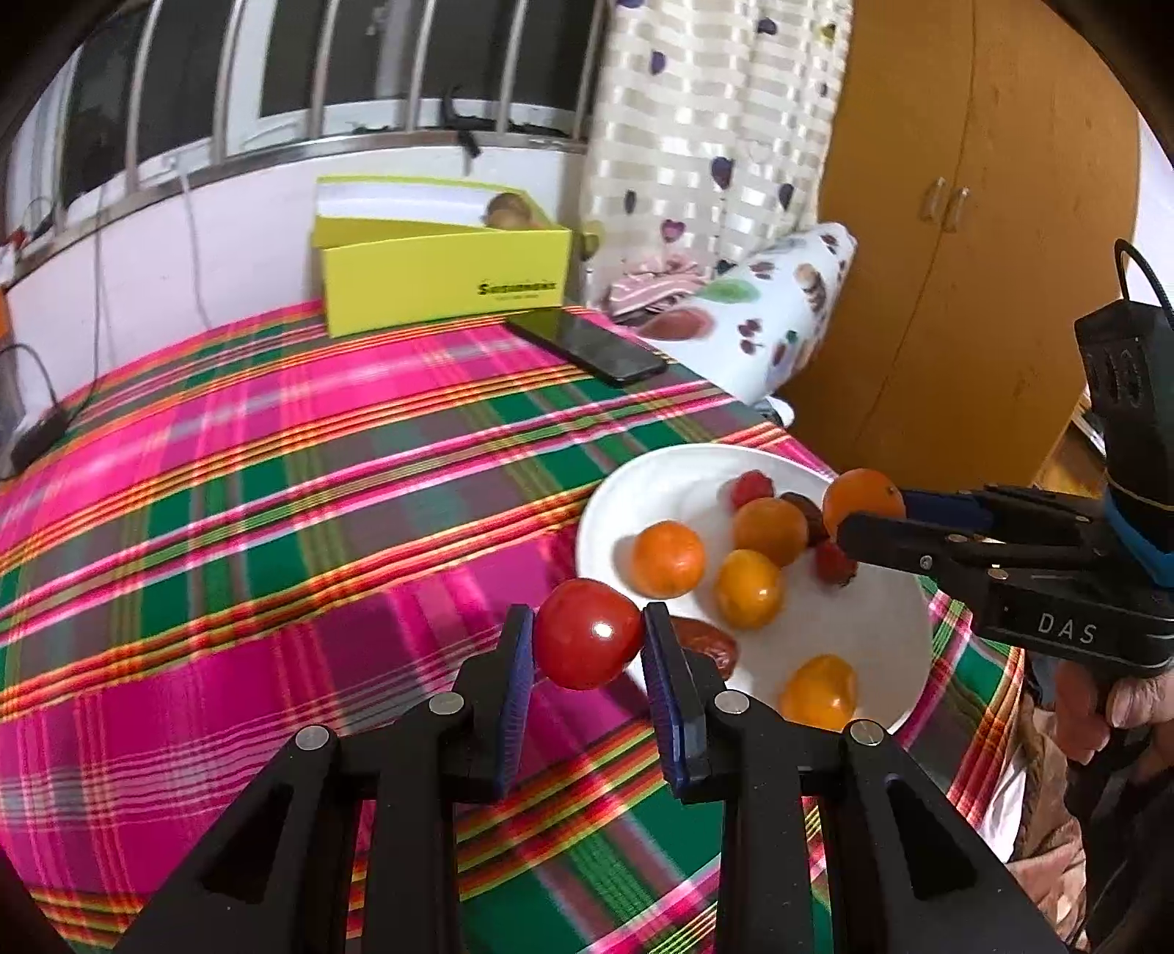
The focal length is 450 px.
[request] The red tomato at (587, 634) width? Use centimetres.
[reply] around 2.7 centimetres
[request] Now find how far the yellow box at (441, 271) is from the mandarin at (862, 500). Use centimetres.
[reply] around 42.3 centimetres
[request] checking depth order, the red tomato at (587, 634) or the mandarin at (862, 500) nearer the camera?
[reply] the red tomato
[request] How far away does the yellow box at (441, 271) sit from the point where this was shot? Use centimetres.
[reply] around 39.9 centimetres
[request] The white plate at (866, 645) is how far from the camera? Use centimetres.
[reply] around 19.7 centimetres
